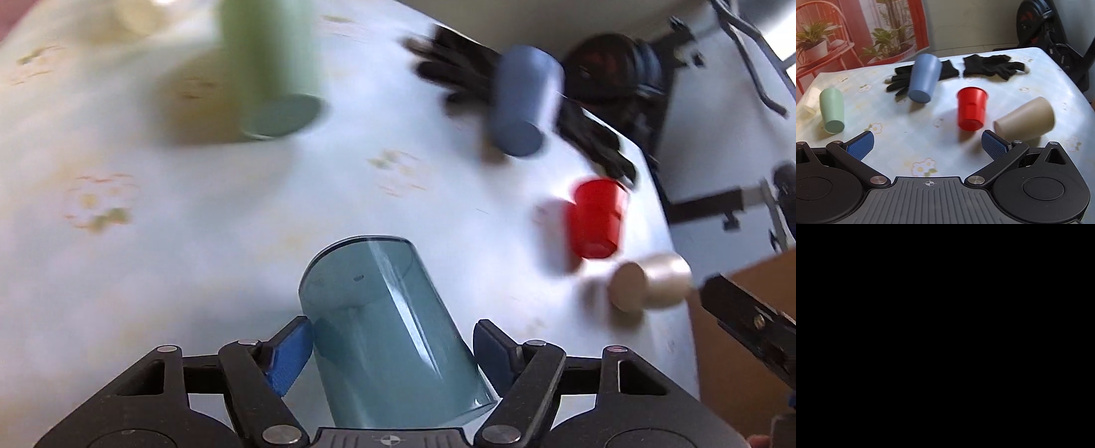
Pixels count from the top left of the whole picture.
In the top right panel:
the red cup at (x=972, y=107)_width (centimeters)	5.1
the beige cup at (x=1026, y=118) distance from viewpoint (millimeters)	226
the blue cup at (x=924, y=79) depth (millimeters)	349
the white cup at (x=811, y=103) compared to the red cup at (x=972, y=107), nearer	red cup
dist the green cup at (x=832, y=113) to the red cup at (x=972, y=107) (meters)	0.292
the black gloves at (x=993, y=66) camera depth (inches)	15.8
